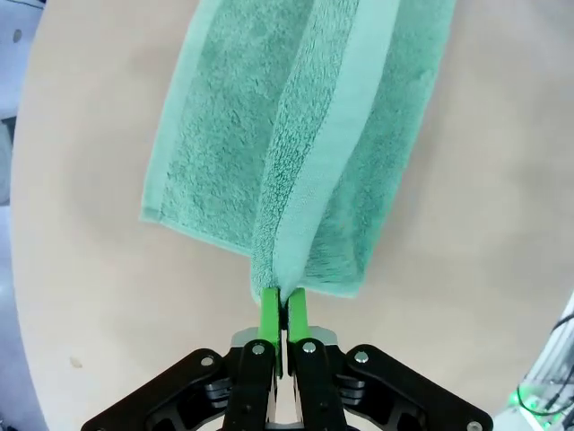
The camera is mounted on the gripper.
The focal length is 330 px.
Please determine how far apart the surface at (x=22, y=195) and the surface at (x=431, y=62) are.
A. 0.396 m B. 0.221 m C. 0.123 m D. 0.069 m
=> A
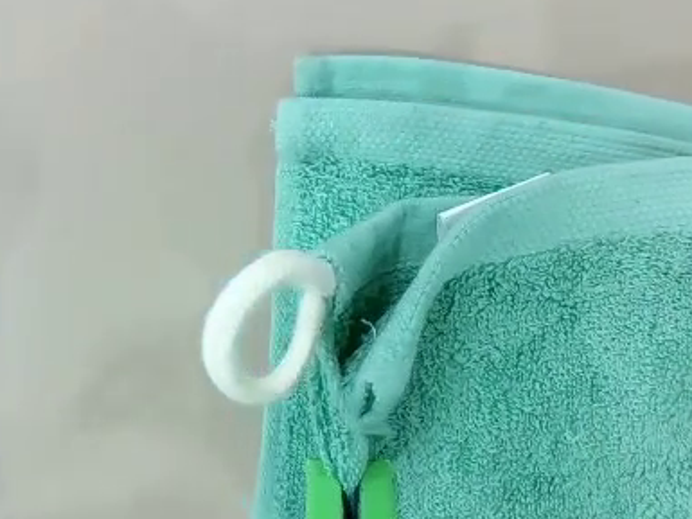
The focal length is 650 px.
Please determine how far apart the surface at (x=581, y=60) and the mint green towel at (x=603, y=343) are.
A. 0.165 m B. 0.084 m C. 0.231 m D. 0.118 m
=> B
